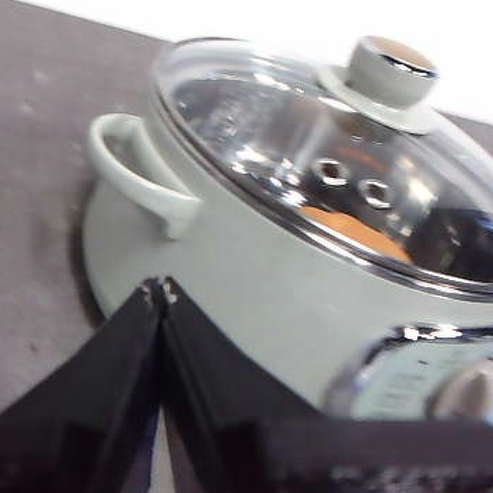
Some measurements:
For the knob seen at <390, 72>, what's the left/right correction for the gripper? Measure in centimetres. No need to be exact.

12 cm to the right

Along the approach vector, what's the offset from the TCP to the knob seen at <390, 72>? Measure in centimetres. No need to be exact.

20 cm

